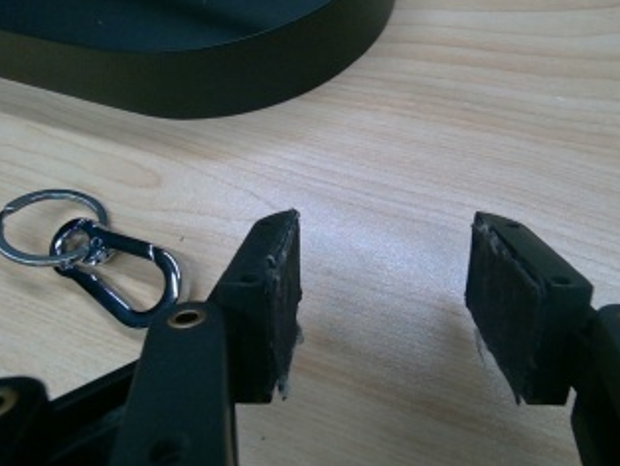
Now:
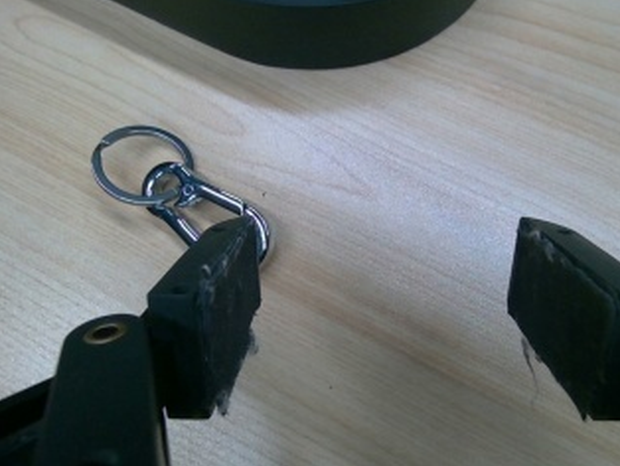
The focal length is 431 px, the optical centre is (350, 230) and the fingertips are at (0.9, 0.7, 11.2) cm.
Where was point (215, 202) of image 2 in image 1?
[131, 253]
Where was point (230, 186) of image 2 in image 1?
[145, 236]
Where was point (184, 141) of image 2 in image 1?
[98, 199]
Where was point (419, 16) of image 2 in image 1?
[326, 51]
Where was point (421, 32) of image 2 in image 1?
[329, 64]
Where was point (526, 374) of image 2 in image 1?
[486, 386]
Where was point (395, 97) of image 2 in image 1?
[312, 128]
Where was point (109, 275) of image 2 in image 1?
[13, 349]
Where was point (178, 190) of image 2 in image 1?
[88, 245]
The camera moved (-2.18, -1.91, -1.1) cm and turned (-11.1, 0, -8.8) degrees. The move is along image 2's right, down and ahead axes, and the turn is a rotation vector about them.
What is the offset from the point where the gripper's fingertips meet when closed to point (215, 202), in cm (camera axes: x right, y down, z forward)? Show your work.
In image 1: (131, 253)
Lens distortion: small
Without the rotation = (131, 253) rotated by (11.1, 0, 8.8) degrees = (133, 135)
Shift in x = 133 - 215 = -82 px
Pixels from centre = 133 - 350 = -217 px
Depth = (focal length * move right - pixels from centre * move ahead) / shift = (431 * (-2.18) - (-217) * (-1.1)) / (-82) = (-939.58 - 238.7) / (-82) = -1178.28 / (-82) = 14.4 cm
Right of the camera = (x - centre x) * depth / focal length = (215 - 350) * 14.4 / 431 = -4.5 cm
Down from the camera = (y - centre y) * depth / focal length = (202 - 230) * 14.4 / 431 = -0.9 cm
From the fingertips = (right, down, depth) - fingertips = (-4.5, -0.9, 14.4) - (0.9, 0.7, 11.2) = (-5.4, -1.6, 3.2) cm
Between the fingers? no
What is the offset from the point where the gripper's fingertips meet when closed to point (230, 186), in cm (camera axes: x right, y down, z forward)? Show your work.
In image 1: (145, 236)
Lens distortion: small
Without the rotation = (145, 236) rotated by (11.1, 0, 8.8) degrees = (148, 119)
Shift in x = 148 - 230 = -82 px
Pixels from centre = 148 - 350 = -202 px
Depth = (focal length * move right - pixels from centre * move ahead) / shift = (431 * (-2.18) - (-202) * (-1.1)) / (-82) = (-939.58 - 222.2) / (-82) = -1161.78 / (-82) = 14.2 cm
Right of the camera = (x - centre x) * depth / focal length = (230 - 350) * 14.2 / 431 = -4.0 cm
Down from the camera = (y - centre y) * depth / focal length = (186 - 230) * 14.2 / 431 = -1.4 cm
From the fingertips = (right, down, depth) - fingertips = (-4.0, -1.4, 14.2) - (0.9, 0.7, 11.2) = (-4.9, -2.1, 3.0) cm
Between the fingers? no
